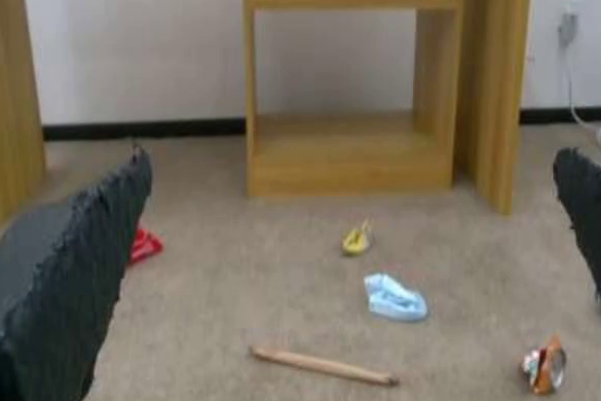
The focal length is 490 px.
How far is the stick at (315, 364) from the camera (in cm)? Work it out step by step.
Physical size ≈ 25.9 cm
Edges: (249, 350), (398, 382)
Apparent size = √((398 − 249)² + (382 − 350)²) = 152 px
Distance from the camera = focal length × physical size / apparent size = 490 × 25.9 / 152 = 83.5 cm
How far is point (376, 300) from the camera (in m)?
0.95
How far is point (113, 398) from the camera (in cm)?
78.5
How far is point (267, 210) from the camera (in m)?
1.32
